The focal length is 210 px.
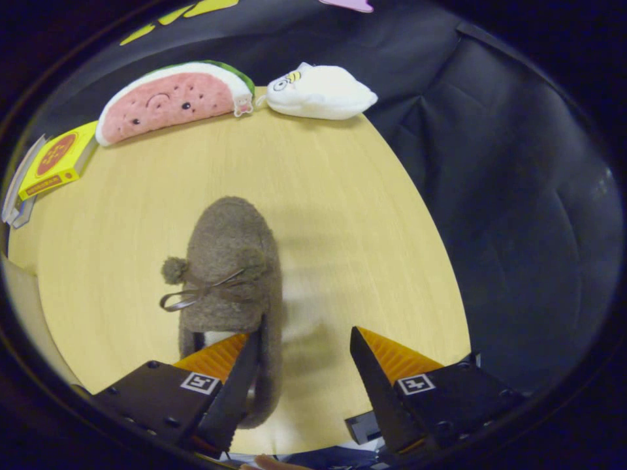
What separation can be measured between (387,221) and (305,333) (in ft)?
0.63

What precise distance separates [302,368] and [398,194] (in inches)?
11.66

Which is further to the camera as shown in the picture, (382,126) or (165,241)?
(382,126)

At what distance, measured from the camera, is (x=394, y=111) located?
2.111ft

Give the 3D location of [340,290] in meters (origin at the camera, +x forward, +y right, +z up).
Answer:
(0.215, 0.029, -0.067)

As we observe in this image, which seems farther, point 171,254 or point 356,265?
point 356,265

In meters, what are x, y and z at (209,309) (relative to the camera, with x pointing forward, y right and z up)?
(0.116, -0.067, -0.055)

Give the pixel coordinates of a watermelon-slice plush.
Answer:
(172, 101)

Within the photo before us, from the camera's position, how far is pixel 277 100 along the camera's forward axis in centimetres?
28.0

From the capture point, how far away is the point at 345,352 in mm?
183

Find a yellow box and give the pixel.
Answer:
[57, 160]

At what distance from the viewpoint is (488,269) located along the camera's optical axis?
45.3 cm

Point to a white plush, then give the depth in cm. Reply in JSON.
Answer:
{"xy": [325, 91], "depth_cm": 25.8}

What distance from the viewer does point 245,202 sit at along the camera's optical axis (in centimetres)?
18.5

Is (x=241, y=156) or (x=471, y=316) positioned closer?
(x=241, y=156)

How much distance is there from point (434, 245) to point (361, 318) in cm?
17.0

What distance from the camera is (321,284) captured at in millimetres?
213

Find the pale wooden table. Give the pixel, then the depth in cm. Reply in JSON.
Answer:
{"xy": [348, 215], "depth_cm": 26.1}

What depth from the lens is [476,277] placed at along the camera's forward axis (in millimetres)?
491

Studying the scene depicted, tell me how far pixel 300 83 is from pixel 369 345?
1.278ft

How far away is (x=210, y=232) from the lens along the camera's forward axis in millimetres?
154
